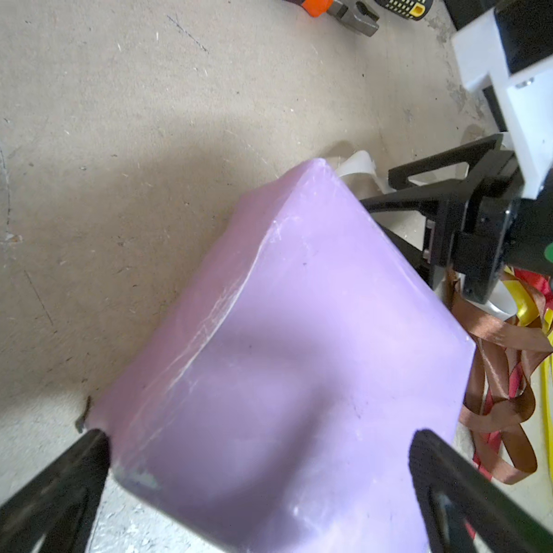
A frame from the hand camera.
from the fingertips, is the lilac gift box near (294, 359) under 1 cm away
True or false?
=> false
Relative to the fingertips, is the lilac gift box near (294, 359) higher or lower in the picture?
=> higher
